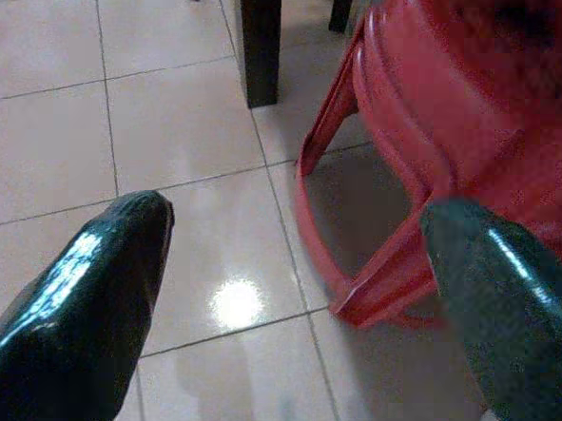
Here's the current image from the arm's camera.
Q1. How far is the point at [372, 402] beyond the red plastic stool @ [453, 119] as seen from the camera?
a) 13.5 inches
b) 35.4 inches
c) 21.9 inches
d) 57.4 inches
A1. a

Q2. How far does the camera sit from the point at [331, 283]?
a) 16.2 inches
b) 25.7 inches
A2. b

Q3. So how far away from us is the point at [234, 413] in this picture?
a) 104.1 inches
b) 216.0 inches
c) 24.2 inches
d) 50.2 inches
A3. c

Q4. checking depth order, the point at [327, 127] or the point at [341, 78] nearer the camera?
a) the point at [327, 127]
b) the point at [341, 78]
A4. b

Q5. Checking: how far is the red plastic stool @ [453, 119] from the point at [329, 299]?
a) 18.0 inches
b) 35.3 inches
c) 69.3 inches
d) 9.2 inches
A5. a

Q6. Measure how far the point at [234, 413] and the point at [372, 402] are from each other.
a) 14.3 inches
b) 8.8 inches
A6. b

